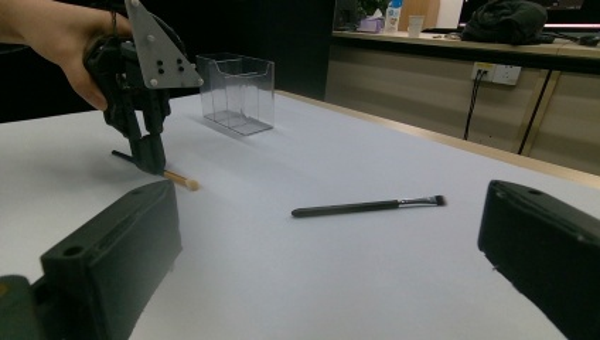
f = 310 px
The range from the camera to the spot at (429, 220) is twenty-eight centimetres.
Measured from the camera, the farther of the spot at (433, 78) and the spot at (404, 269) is the spot at (433, 78).
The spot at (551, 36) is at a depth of one hundred thirty-five centimetres.
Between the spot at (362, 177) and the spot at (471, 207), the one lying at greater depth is the spot at (362, 177).
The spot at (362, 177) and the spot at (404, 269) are fourteen centimetres apart.
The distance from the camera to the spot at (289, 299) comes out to twenty centimetres.
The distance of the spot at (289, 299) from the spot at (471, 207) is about twenty-one centimetres.
